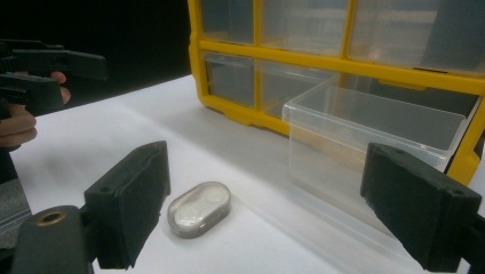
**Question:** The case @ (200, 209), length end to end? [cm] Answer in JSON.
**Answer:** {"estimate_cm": 6}

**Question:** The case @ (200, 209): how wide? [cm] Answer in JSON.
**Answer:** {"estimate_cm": 4}

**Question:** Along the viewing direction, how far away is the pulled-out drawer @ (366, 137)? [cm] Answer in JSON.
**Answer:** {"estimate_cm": 16}

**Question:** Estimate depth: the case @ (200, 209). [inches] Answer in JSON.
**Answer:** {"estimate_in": 9}

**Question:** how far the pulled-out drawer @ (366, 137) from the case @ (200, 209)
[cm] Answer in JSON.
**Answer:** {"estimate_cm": 15}

